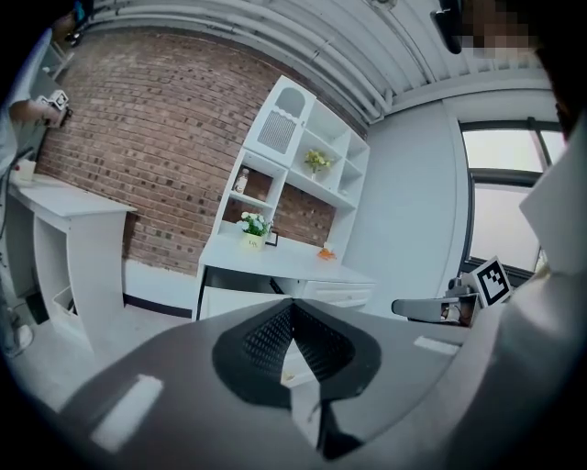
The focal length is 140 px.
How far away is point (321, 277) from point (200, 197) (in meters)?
0.930

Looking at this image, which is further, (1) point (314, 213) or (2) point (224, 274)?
(1) point (314, 213)

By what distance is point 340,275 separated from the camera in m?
0.720

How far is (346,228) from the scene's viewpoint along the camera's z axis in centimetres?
119.7

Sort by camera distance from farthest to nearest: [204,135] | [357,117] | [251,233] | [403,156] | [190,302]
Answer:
1. [357,117]
2. [403,156]
3. [190,302]
4. [204,135]
5. [251,233]

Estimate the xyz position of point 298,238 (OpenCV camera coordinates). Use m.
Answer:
(0.033, 0.050, 1.296)

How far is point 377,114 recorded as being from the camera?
47.73 inches

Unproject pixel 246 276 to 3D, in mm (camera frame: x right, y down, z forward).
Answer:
(-280, 253, 753)

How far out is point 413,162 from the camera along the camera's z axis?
1045mm

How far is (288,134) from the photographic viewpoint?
2.463ft

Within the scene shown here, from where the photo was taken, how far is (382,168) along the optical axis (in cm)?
131.7

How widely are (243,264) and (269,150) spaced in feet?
2.100

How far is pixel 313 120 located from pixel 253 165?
2.298 feet

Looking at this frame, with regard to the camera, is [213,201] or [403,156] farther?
[403,156]

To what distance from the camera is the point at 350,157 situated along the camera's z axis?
129.3cm

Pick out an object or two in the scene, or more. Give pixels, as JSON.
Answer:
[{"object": "desk", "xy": [275, 265]}]

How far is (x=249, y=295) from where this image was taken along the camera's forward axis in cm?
47.8

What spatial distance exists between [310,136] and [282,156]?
0.307m
